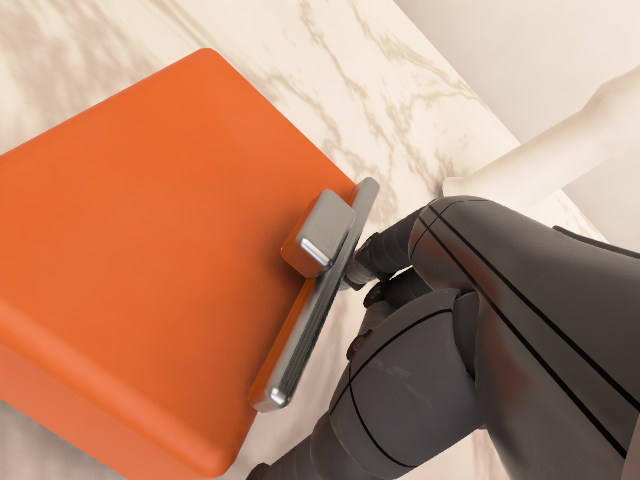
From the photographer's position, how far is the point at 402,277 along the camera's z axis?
143mm

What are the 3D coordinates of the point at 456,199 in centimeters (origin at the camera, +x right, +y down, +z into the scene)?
(3.5, -1.0, 10.8)

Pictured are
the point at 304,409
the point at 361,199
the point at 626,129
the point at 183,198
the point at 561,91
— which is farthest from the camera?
the point at 561,91

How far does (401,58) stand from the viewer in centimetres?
51.9

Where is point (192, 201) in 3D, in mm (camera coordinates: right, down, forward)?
(-38, -11, 127)

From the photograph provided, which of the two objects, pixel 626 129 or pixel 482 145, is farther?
pixel 482 145

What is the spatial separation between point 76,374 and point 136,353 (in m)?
0.012

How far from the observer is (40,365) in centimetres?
8.8

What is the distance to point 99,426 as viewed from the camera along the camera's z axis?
9.9 cm

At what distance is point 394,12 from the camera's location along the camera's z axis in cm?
58.9

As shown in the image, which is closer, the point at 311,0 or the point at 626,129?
the point at 626,129

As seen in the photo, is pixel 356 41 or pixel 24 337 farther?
pixel 356 41

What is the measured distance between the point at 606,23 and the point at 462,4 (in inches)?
9.59

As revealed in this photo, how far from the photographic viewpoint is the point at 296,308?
0.119 metres

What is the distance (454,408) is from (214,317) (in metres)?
0.066

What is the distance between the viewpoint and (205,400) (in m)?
0.101

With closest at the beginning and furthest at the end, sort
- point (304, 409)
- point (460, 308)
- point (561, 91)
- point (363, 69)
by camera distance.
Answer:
1. point (460, 308)
2. point (304, 409)
3. point (363, 69)
4. point (561, 91)

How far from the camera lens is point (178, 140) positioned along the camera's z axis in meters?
0.134

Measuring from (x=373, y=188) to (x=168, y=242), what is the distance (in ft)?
0.263

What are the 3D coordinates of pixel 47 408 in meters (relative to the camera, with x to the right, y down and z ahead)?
(-0.067, 0.041, 0.104)

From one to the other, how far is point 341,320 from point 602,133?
0.242 meters

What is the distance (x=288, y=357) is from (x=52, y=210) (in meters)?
0.066

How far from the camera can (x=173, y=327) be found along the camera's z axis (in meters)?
0.105
